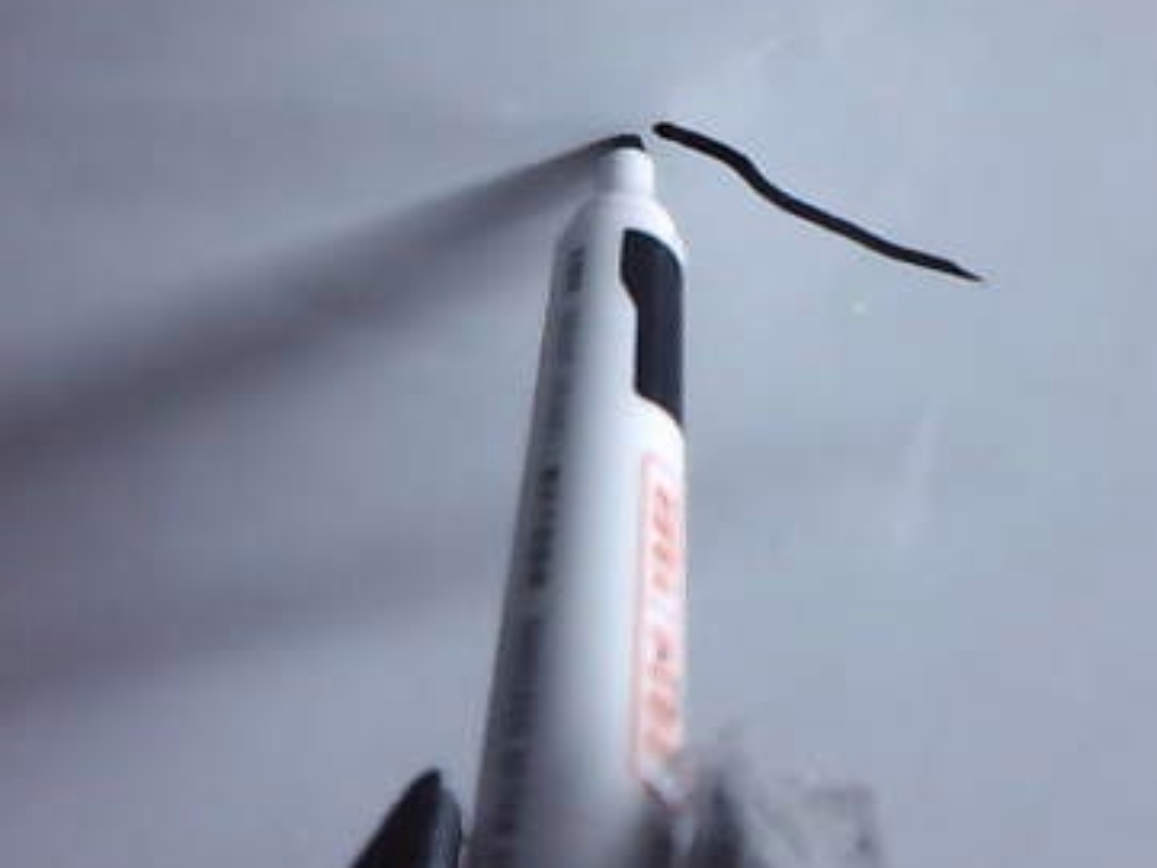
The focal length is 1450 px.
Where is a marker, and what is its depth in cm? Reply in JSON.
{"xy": [568, 850], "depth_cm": 8.5}
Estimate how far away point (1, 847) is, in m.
0.275
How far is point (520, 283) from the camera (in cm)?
19.8
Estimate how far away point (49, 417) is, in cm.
22.4
